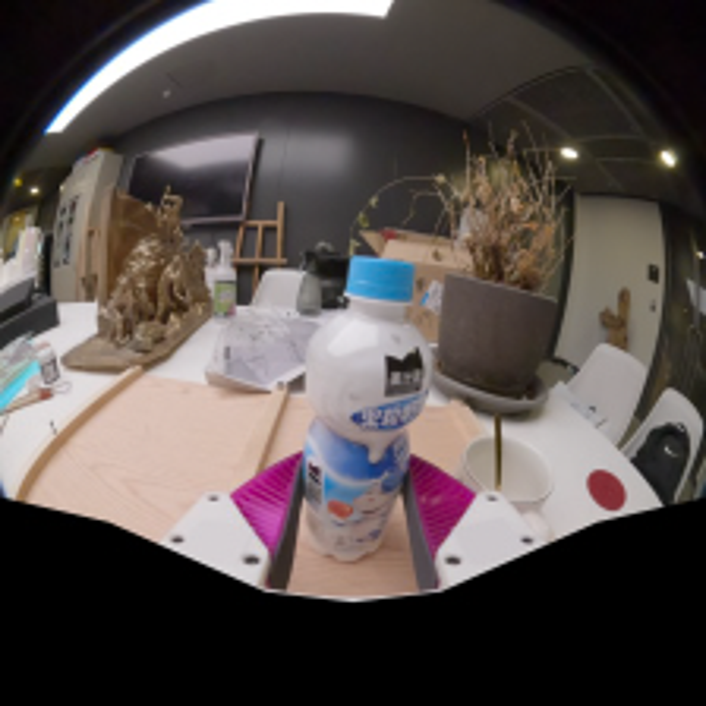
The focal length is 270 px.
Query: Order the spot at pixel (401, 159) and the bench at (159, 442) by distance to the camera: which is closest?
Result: bench at (159, 442)
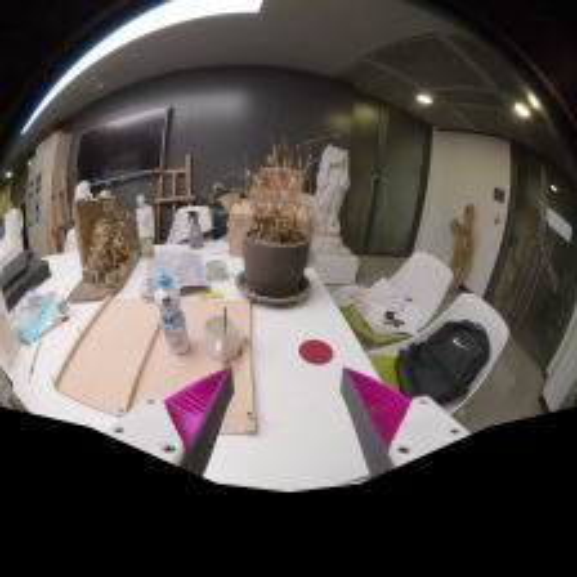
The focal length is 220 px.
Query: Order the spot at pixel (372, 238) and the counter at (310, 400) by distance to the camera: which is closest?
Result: counter at (310, 400)
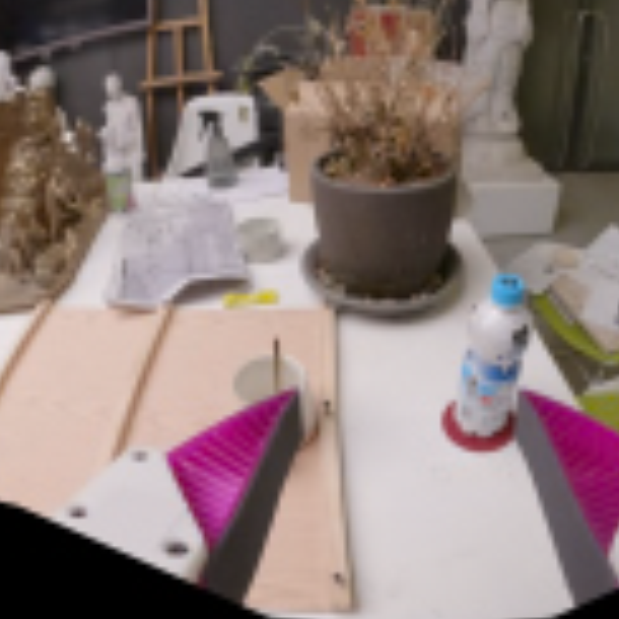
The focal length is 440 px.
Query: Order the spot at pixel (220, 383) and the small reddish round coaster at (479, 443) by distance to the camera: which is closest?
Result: small reddish round coaster at (479, 443)
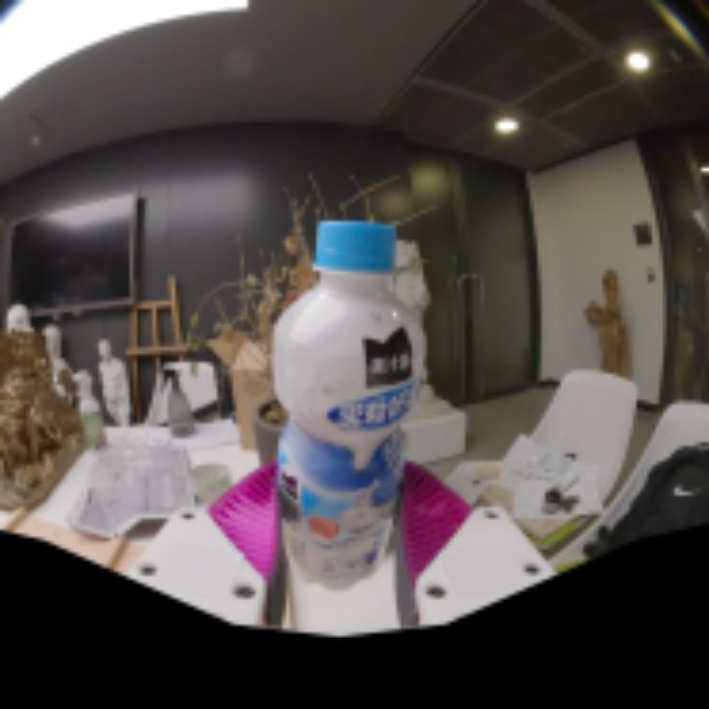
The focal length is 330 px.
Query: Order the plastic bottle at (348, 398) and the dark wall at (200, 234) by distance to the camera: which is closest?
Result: plastic bottle
